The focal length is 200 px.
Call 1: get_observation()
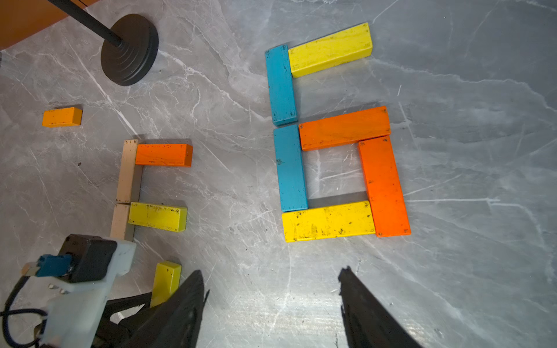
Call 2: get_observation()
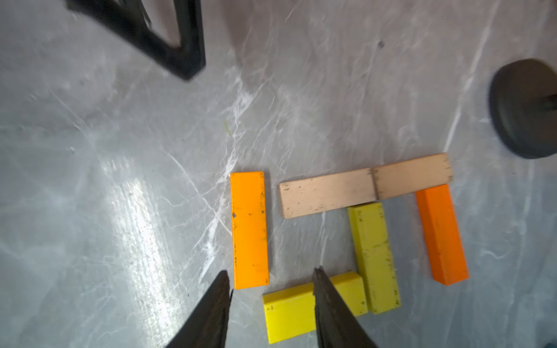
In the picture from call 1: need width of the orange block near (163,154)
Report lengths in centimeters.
about 3.0 centimeters
